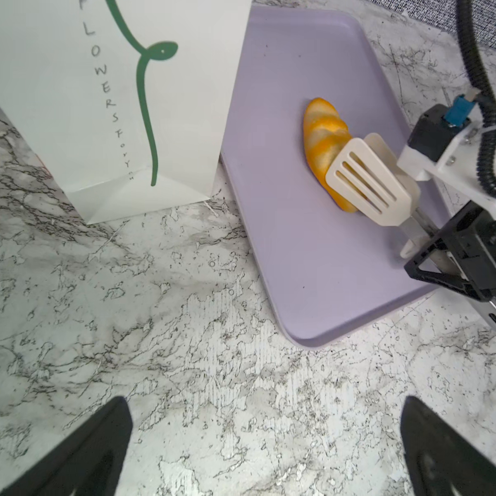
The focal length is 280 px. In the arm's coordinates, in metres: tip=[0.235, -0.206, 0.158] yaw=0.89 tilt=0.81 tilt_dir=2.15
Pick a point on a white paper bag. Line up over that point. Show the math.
White paper bag: pixel (108, 78)
Where the gripper would land: (202, 372)
Gap right in the picture: about -0.069 m
Gap up in the picture: about 0.135 m
Picture right, in the arm's axes = (cos(yaw), sin(yaw)) = (cos(0.89), sin(0.89)) = (0.629, 0.777)
Picture up, in the arm's axes = (-sin(yaw), cos(yaw)) = (-0.777, 0.629)
Move = gap right * picture right + gap up * picture up = -0.069 * (0.629, 0.777) + 0.135 * (-0.777, 0.629) = (-0.148, 0.031) m
Target = tip + move = (0.235, -0.206) + (-0.148, 0.031) = (0.087, -0.175) m
Length of the move = sqrt((-0.148)^2 + 0.031^2) = 0.151 m
Lined up to begin with (within 0.02 m)? 0.151 >= 0.02, so no
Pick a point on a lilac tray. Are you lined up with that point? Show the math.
Lilac tray: pixel (335, 277)
Where the gripper would land: (202, 372)
Gap right in the picture: about 0.132 m
Gap up in the picture: about 0.084 m
Picture right, in the arm's axes = (cos(yaw), sin(yaw)) = (cos(0.89), sin(0.89)) = (0.629, 0.777)
Picture up, in the arm's axes = (-sin(yaw), cos(yaw)) = (-0.777, 0.629)
Move = gap right * picture right + gap up * picture up = 0.132 * (0.629, 0.777) + 0.084 * (-0.777, 0.629) = (0.018, 0.155) m
Target = tip + move = (0.235, -0.206) + (0.018, 0.155) = (0.253, -0.051) m
Length of the move = sqrt(0.018^2 + 0.155^2) = 0.156 m
Lined up (within 0.02 m)? 0.156 >= 0.02, so no
